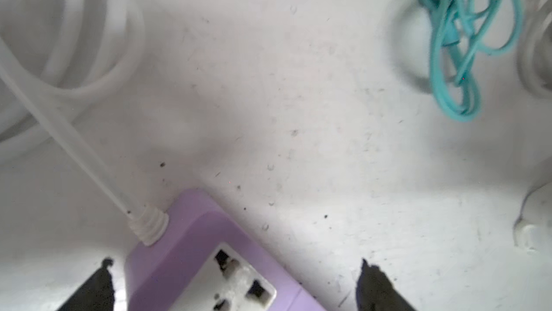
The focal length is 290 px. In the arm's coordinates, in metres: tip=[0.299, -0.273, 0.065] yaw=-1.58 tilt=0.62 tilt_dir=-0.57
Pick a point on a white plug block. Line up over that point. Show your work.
White plug block: pixel (224, 301)
Where the gripper would land: (211, 257)
Offset right in the image: about 0.006 m
Offset up in the image: about -0.017 m
Image right, in the arm's axes = (cos(yaw), sin(yaw)) = (cos(-1.58), sin(-1.58)) = (-0.009, -1.000)
Image up, in the arm's axes = (-sin(yaw), cos(yaw)) = (1.000, -0.009)
Move = offset right * image right + offset up * image up = 0.006 * (-0.009, -1.000) + (-0.017) * (1.000, -0.009) = (-0.017, -0.006) m
Goal = tip + move = (0.299, -0.273) + (-0.017, -0.006) = (0.282, -0.279) m
Distance to move = sqrt((-0.017)^2 + (-0.006)^2) = 0.018 m
Already lined up (within 0.02 m)? 0.018 < 0.02, so yes
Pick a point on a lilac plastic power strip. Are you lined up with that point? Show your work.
Lilac plastic power strip: pixel (163, 265)
Where the gripper would land: (211, 257)
Offset right in the image: about -0.018 m
Offset up in the image: about -0.001 m
Image right, in the arm's axes = (cos(yaw), sin(yaw)) = (cos(-1.58), sin(-1.58)) = (-0.009, -1.000)
Image up, in the arm's axes = (-sin(yaw), cos(yaw)) = (1.000, -0.009)
Move = offset right * image right + offset up * image up = -0.018 * (-0.009, -1.000) + (-0.001) * (1.000, -0.009) = (-0.001, 0.018) m
Goal = tip + move = (0.299, -0.273) + (-0.001, 0.018) = (0.298, -0.255) m
Distance to move = sqrt((-0.001)^2 + 0.018^2) = 0.018 m
Lined up (within 0.02 m)? 0.018 < 0.02, so yes
